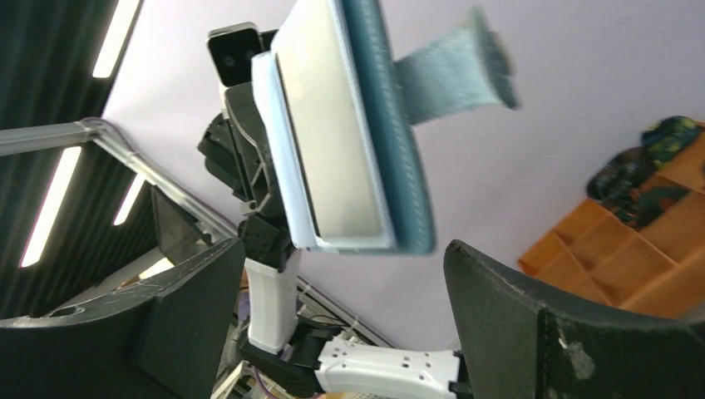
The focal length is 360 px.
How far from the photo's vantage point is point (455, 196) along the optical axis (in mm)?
684

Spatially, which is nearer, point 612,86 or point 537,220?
point 612,86

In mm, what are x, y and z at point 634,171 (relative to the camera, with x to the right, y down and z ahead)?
(428, -48, 530)

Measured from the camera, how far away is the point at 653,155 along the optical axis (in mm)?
534

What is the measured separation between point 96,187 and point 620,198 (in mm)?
3654

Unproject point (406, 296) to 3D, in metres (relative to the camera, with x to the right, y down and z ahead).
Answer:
(0.126, 0.200, 0.778)

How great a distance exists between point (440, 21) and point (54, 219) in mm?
3407

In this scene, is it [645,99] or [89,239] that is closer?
[645,99]

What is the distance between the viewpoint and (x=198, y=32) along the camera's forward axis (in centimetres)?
66.5

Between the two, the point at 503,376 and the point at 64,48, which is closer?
the point at 503,376

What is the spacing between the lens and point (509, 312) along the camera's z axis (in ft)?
0.293

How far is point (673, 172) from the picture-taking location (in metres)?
0.496

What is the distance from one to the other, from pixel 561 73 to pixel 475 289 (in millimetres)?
610

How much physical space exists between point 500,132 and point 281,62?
1.849 feet

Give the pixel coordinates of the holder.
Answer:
[391, 150]

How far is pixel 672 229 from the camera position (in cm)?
46.0

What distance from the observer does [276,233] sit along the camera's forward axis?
377 millimetres

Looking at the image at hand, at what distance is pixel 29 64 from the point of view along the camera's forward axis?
1808mm
